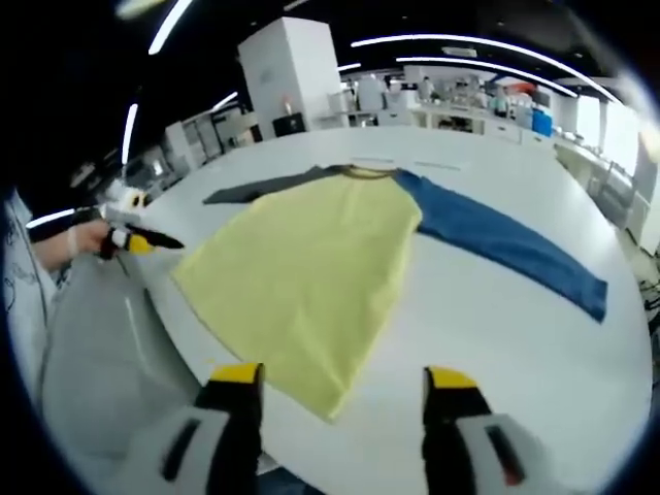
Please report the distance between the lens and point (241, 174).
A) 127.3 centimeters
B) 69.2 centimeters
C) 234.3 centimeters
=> B
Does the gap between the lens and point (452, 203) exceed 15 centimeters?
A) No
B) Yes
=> B
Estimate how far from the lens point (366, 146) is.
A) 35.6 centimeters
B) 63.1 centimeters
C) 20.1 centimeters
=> B
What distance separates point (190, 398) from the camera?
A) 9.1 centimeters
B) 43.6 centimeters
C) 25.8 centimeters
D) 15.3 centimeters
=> D
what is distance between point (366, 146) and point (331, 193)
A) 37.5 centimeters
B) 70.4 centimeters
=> A
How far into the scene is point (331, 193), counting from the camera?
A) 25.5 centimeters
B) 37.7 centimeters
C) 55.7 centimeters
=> B
